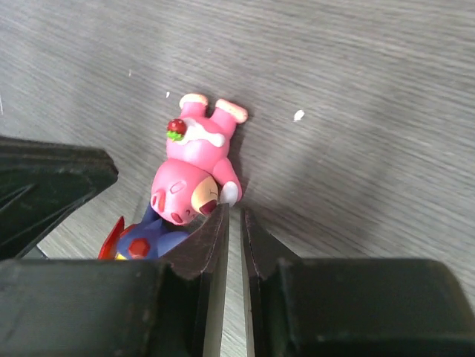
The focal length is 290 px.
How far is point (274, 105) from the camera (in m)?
0.139
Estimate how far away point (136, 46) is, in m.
0.178
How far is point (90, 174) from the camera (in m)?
0.139
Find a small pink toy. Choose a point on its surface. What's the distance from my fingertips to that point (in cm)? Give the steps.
Where the fingertips would meet: at (233, 213), depth ~ 14.9 cm
Small pink toy: at (185, 191), depth ~ 13.2 cm
Ahead = object depth - fingertip depth = 13.2 - 14.9 = -1.7 cm
Right of the fingertips ~ -2.1 cm
Down from the fingertips ~ -1.2 cm
Total distance = sqrt(ahead**2 + right**2 + down**2) = sqrt((-1.7)**2 + (-2.1)**2 + (-1.2)**2) = 3.0 cm
